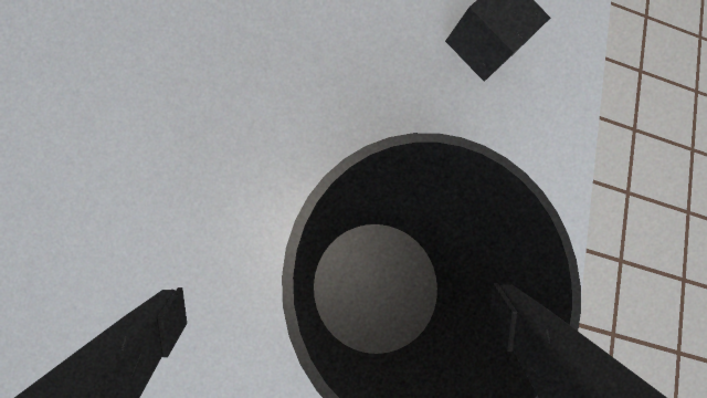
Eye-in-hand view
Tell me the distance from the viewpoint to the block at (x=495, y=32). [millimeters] 213mm
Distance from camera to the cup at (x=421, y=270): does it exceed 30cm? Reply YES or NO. NO
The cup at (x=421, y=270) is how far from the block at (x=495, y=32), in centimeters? 11.6cm
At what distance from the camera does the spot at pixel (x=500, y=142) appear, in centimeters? 23.6cm
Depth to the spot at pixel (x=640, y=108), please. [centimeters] 25.8cm
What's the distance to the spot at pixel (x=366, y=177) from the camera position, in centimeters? 15.1cm
